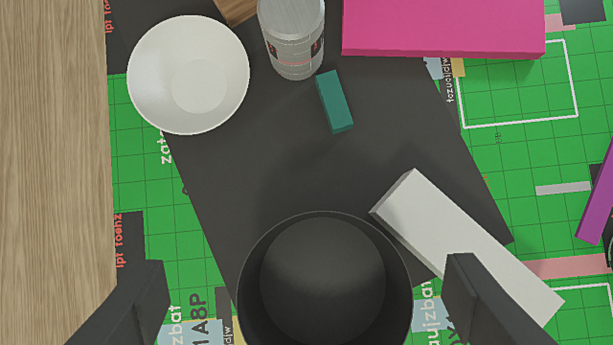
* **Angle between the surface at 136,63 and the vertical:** 27°
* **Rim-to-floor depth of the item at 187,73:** 4 centimetres
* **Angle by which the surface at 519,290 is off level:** 0°
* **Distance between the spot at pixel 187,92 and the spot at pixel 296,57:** 16 centimetres
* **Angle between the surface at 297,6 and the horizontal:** 0°
